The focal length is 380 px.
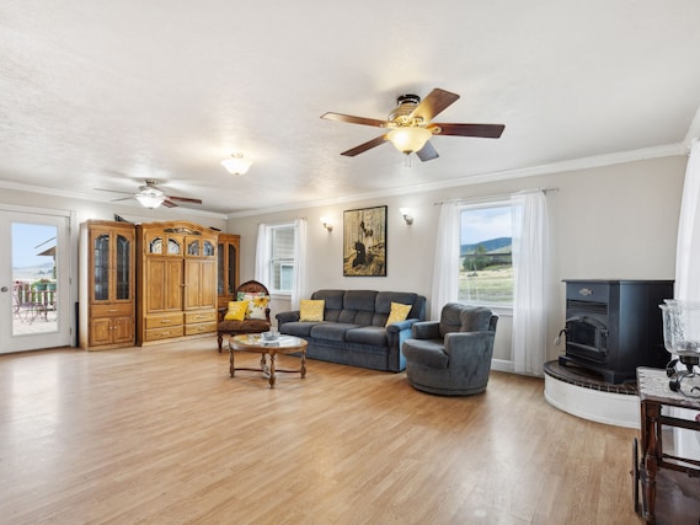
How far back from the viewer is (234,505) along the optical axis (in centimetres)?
207

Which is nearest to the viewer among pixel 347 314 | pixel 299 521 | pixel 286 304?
pixel 299 521

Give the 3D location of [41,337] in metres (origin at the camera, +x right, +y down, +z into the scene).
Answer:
(-4.90, 1.19, 6.14)

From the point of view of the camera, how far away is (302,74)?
250cm

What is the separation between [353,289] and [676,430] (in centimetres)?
443

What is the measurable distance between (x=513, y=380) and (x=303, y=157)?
11.9 ft

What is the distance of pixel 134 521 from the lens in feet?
6.37

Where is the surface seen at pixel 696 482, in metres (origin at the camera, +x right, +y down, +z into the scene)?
(1.93, 1.22, 2.05)

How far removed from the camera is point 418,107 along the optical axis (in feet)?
7.75

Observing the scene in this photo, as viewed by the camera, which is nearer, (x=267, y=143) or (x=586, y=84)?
(x=586, y=84)

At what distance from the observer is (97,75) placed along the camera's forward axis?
2.54 m

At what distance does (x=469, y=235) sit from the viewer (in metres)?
5.27

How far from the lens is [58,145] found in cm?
397

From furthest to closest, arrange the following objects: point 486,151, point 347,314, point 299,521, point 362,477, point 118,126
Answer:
1. point 347,314
2. point 486,151
3. point 118,126
4. point 362,477
5. point 299,521

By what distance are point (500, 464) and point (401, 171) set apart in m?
3.49

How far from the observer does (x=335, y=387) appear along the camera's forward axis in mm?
4189

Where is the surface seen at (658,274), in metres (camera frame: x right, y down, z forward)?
(3.25, 0.13, 3.89)

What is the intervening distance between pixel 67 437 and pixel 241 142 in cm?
288

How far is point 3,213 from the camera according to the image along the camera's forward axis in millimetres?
5719

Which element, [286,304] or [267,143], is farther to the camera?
[286,304]

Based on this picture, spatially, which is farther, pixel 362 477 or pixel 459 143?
pixel 459 143

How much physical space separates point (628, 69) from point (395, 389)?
3.44 metres

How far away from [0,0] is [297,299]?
569 cm
